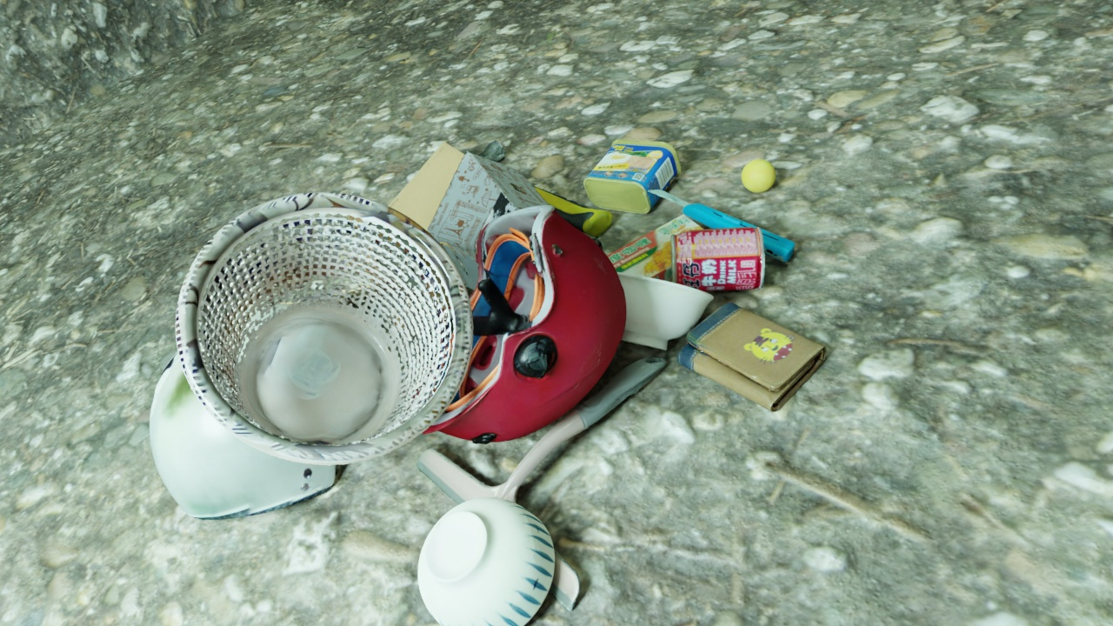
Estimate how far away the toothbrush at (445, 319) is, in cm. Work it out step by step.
Opposite edges: (443, 274), (450, 366)
Physical size parallel to the image plane ≈ 11.3 cm
Size in pixels = √((450 - 443)² + (366 - 274)²) = 92 px
Focal length ≈ 800 px
Distance = focal length · physical size / size in pixels = 800 · 11.3 / 92 = 98.3 cm
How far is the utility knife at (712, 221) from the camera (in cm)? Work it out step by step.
Opposite edges: (649, 192), (793, 253)
Physical size parallel to the image plane ≈ 18.1 cm
Size in pixels = √((793 - 649)² + (253 - 192)²) = 156 px
Distance = focal length · physical size / size in pixels = 800 · 18.1 / 156 = 92.8 cm
